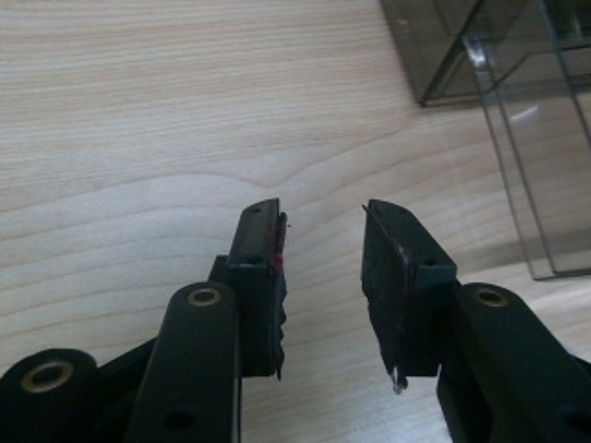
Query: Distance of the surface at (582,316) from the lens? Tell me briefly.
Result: About 0.150 metres from the camera.
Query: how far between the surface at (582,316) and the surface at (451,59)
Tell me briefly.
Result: Approximately 0.107 metres.
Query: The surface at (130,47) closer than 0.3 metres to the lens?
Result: Yes
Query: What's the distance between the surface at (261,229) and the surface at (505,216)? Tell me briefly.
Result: About 0.117 metres, straight-line.
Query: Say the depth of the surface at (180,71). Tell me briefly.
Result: It's roughly 0.174 metres from the lens.
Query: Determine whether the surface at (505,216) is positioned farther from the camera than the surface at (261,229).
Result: Yes
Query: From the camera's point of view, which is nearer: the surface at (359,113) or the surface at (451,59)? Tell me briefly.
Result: I'd say the surface at (451,59).
